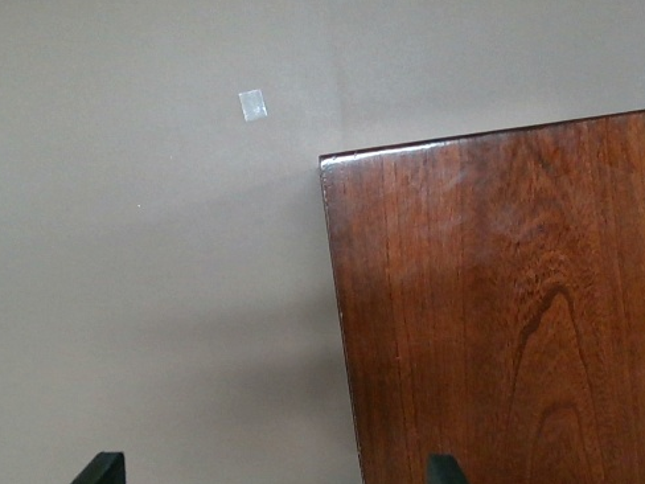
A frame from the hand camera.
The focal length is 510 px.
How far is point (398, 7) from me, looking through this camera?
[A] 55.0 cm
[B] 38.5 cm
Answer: A
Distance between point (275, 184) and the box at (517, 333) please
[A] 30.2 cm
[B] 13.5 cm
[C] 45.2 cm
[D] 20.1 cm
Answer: A
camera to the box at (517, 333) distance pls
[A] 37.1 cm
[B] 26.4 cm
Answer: A
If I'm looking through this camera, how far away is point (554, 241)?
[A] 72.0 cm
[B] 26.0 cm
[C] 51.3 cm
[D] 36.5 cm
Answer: D
